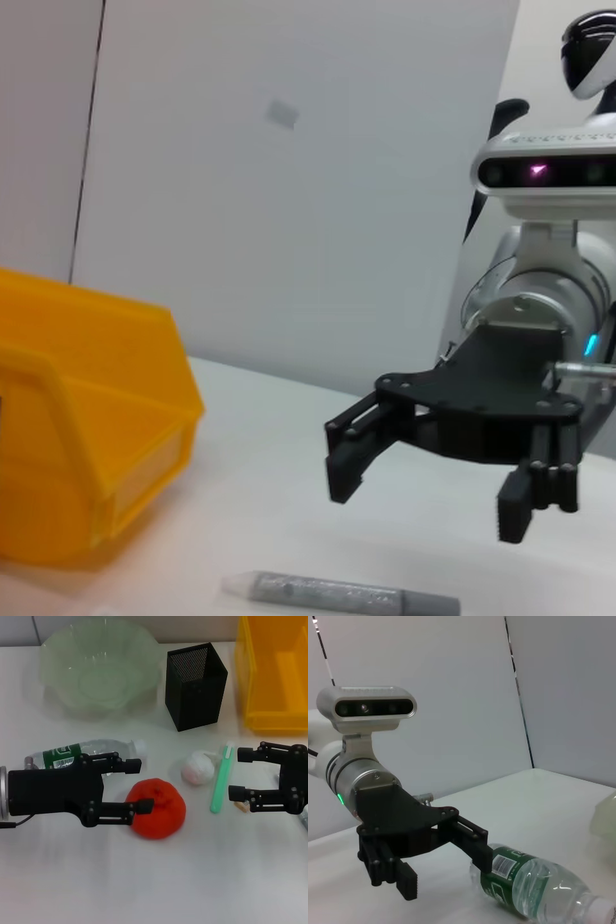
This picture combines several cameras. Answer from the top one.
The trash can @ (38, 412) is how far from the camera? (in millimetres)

376 millimetres

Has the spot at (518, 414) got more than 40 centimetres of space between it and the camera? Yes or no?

No

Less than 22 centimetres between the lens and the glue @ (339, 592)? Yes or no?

No

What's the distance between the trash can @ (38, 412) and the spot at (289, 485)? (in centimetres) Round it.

23 centimetres

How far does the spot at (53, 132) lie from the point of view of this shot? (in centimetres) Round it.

74 centimetres

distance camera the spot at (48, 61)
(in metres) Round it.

0.70 metres

